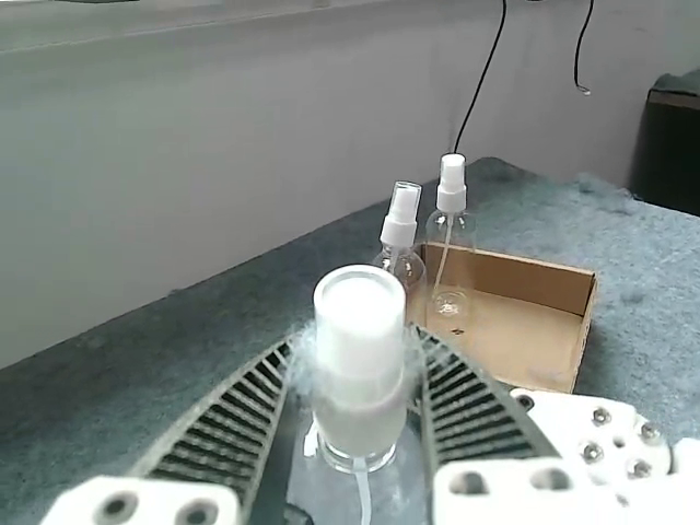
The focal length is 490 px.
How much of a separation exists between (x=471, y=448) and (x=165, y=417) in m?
0.334

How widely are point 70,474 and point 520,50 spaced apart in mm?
724

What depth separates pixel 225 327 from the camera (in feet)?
1.476

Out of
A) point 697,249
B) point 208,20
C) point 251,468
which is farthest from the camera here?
point 697,249

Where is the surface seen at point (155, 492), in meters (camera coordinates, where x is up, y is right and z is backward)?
(-0.034, -0.029, -0.073)

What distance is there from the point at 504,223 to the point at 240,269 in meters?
0.308

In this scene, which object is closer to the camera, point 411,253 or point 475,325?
point 411,253

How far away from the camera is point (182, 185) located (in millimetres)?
471

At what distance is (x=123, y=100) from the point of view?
0.411 meters

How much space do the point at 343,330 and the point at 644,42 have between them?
1091 mm

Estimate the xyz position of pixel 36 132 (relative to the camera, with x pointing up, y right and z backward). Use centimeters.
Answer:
(10.0, -24.2, -38.2)

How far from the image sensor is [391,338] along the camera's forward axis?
100mm

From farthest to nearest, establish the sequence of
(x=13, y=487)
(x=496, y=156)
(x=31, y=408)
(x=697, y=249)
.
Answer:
(x=496, y=156) > (x=697, y=249) > (x=31, y=408) > (x=13, y=487)

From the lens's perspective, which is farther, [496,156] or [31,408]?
[496,156]

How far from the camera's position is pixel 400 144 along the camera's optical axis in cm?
63.2

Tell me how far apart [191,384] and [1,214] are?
7.85 inches

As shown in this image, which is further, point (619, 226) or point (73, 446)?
point (619, 226)

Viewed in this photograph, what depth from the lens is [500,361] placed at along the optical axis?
385mm

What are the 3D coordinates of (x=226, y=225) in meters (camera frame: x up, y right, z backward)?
(0.038, -0.129, -0.516)

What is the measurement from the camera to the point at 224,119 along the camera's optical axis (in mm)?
471

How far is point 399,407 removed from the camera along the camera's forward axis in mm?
107

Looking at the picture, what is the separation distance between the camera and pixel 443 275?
0.423 meters

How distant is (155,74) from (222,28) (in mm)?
73
